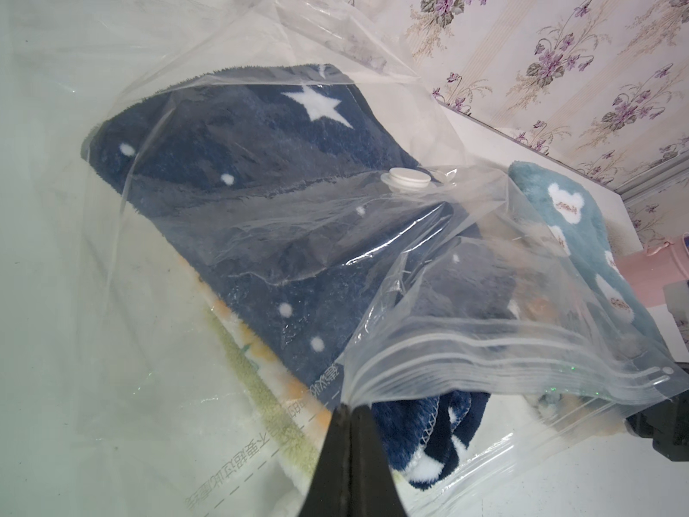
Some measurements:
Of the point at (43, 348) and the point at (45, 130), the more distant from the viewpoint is the point at (45, 130).
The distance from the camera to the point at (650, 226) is 67 centimetres.
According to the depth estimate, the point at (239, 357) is 25 centimetres from the camera.
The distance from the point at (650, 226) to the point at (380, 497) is 97 centimetres.
